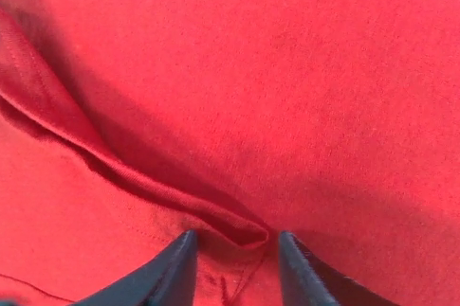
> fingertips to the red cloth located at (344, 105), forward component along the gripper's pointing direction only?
Roughly 2.5 centimetres ahead of the tips.
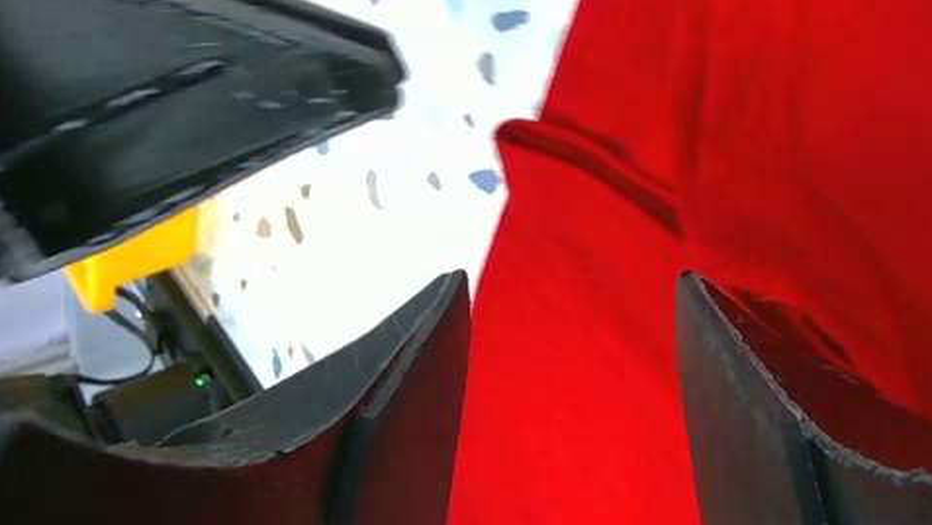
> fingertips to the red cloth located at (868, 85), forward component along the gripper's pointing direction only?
Roughly 4.1 centimetres ahead of the tips.
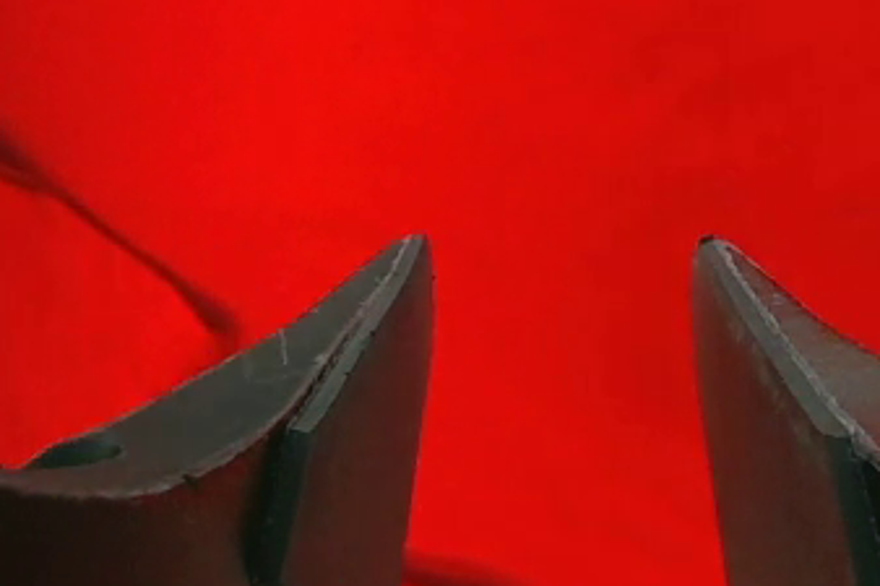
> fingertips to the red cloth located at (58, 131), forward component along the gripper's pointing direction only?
Roughly 13.3 centimetres ahead of the tips.
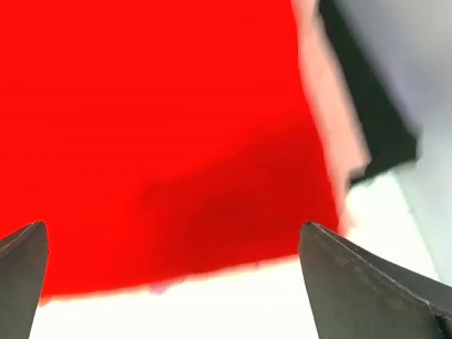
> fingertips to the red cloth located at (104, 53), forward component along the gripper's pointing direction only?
Roughly 12.7 centimetres ahead of the tips.
